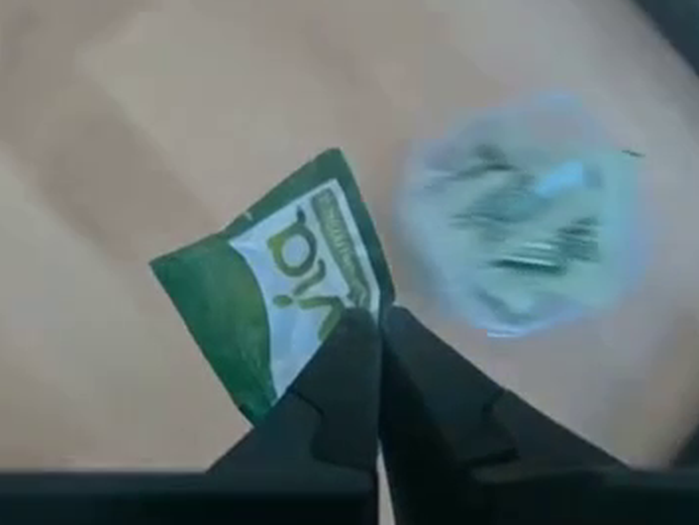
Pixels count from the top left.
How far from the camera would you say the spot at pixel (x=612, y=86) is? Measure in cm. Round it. I'd estimate 32 cm.
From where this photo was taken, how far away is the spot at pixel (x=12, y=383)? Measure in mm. The depth is 223 mm.
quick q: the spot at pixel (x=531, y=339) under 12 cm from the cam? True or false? false
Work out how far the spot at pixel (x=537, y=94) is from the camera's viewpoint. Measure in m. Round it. That's 0.31 m.
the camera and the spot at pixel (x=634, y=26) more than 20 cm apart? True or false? true
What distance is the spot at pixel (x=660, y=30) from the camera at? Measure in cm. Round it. I'd say 34 cm.
